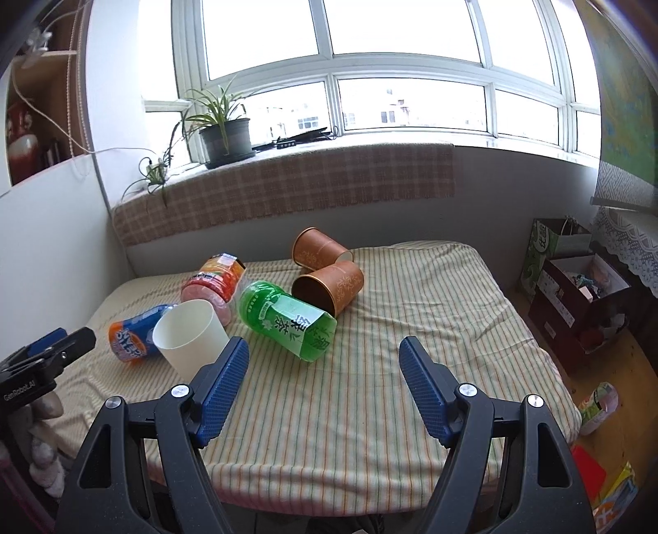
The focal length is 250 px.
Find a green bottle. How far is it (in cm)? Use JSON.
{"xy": [288, 318], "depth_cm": 26.9}
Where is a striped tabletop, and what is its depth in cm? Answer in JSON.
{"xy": [370, 411], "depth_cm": 22.1}
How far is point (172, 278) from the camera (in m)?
0.516
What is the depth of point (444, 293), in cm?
34.4
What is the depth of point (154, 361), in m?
0.303
